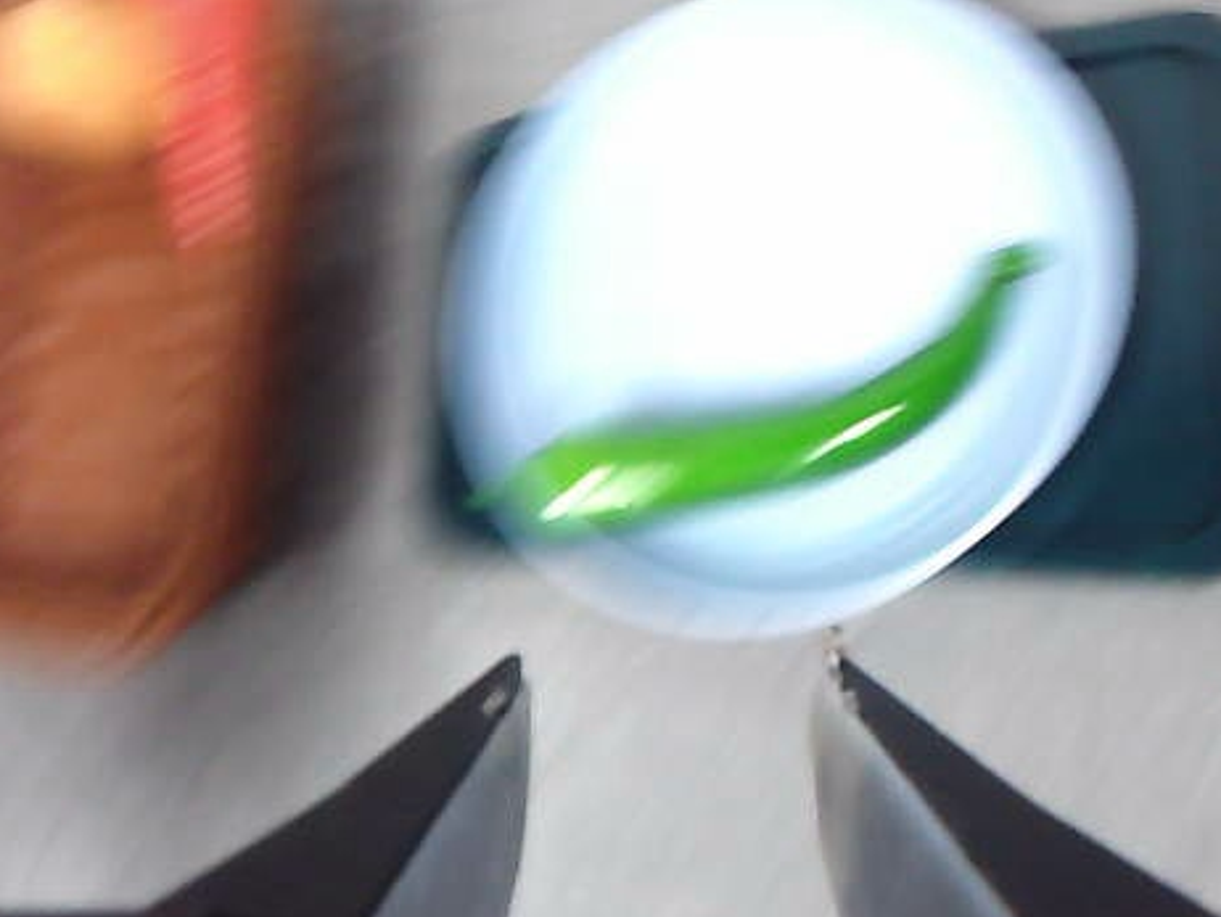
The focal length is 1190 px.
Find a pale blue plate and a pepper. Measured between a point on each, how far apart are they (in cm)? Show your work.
Pale blue plate: pixel (786, 144), depth ≈ 37.6 cm
Pepper: pixel (759, 429), depth ≈ 33.5 cm
Difference across the image ≈ 9.2 cm
Depth difference = 37.6 − 33.5 = 4.1 cm
Total distance = √(difference across the image² + depth difference²) = √(9.2² + 4.1²) = 10.1 cm
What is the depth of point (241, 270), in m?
0.39
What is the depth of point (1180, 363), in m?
0.32
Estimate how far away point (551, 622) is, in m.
0.39
